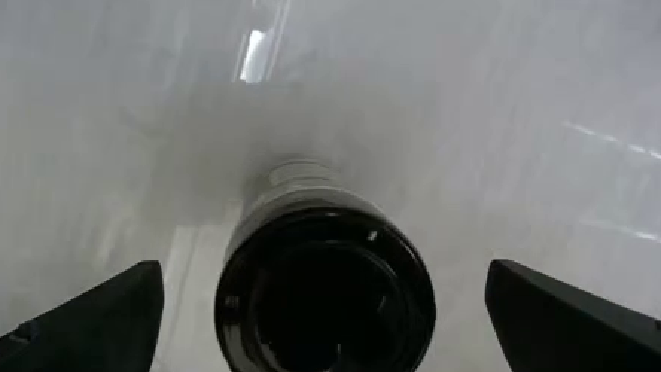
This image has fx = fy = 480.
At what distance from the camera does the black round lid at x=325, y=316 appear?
9.1 cm
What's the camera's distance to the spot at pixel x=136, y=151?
18.7 cm
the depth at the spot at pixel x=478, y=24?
19.5 cm
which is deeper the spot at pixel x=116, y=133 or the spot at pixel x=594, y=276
The spot at pixel x=594, y=276
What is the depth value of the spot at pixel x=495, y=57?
19.7 cm
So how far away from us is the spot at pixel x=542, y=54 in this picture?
19.9 cm
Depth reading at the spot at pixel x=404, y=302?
9.2 cm
